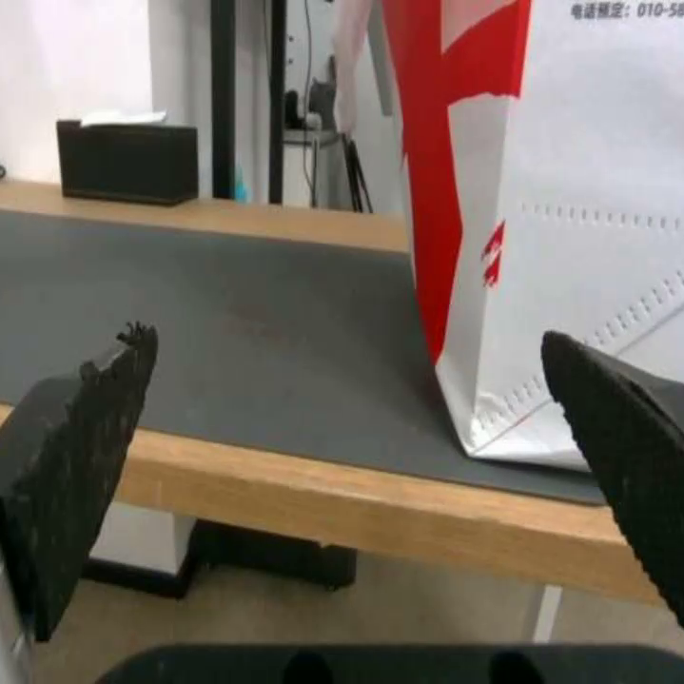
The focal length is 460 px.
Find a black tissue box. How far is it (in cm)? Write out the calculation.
Location: (129, 163)
Endpoints: (60, 160), (197, 165)
Apparent span = √((197 - 60)² + (165 - 160)²) = 137 px
Actual span ≈ 22.3 cm
Depth = focal length × actual span / apparent span = 460 × 22.3 / 137 = 74.9 cm
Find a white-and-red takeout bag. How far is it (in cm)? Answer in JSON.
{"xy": [583, 141], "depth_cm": 20.9}
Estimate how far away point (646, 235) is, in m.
0.213
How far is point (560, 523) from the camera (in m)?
0.232
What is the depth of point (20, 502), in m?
0.073
